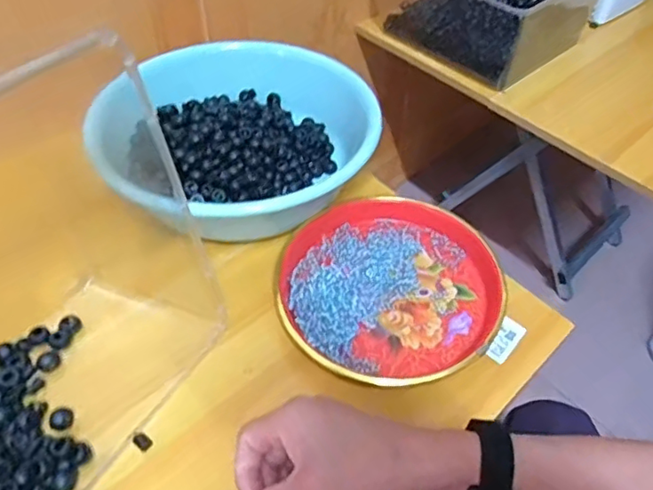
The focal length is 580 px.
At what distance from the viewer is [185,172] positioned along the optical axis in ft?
2.075

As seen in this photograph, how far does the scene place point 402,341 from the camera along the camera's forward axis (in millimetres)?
546

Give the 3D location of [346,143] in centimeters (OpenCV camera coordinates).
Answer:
(2.7, -12.4, 69.3)

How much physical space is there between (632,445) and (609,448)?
14 mm

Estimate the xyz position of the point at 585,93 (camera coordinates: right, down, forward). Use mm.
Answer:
(568, -329, 1178)

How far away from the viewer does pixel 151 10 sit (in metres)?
0.702

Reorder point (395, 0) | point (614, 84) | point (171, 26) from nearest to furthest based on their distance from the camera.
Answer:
point (171, 26) → point (395, 0) → point (614, 84)

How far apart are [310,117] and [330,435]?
17.43 inches

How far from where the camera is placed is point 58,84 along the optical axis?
643 mm

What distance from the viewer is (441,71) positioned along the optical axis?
840mm

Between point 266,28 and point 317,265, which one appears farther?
point 266,28

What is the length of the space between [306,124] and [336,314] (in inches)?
11.22

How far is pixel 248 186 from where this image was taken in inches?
25.47

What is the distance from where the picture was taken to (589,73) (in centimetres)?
114.1

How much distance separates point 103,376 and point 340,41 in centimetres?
63.2

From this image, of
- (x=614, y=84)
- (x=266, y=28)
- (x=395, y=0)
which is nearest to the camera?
(x=266, y=28)

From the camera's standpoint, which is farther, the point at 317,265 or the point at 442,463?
the point at 317,265

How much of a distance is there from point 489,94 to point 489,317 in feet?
1.293

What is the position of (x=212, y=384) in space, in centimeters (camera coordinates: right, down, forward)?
(-9.2, 11.5, 52.1)

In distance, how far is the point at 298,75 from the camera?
69.7cm

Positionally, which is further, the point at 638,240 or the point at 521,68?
the point at 638,240

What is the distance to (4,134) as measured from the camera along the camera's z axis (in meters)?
0.639

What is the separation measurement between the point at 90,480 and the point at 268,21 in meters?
0.599
